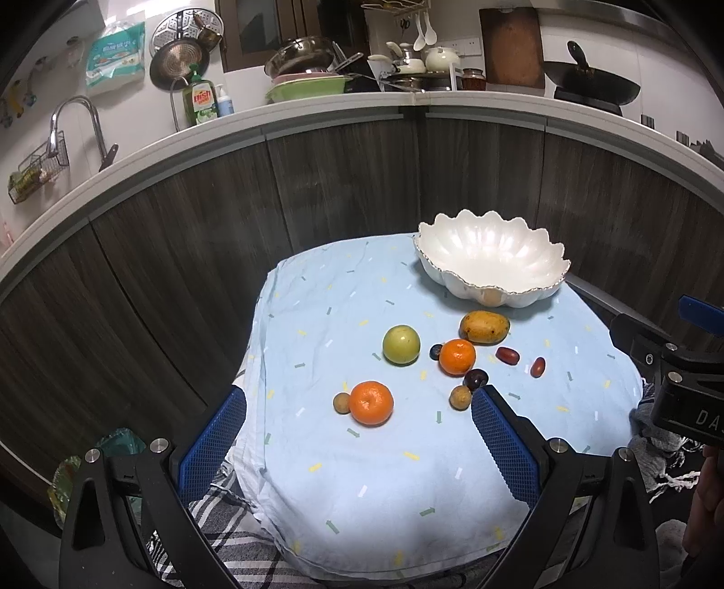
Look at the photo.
Assess: is the green apple too wide for a finger spread of 2 centimeters? Write 1 for yes and 0 for no.

1

Benchmarked against the white scalloped bowl at (491, 260), is the green apple farther or closer from the viewer's standpoint?

Closer

Would the white scalloped bowl at (491, 260) have to shift to the right or to the left to be centred horizontally in the shot?

Left

